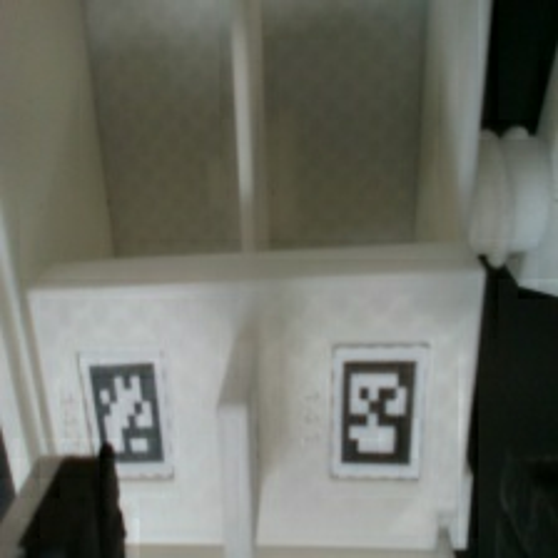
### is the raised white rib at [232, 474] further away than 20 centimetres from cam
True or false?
False.

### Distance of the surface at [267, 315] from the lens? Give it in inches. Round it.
4 inches.

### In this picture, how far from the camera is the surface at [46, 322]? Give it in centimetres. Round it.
12 centimetres.

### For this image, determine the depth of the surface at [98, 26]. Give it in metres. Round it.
0.15 metres.

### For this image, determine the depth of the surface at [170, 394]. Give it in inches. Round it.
5 inches.

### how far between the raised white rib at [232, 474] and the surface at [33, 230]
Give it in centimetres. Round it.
8 centimetres.

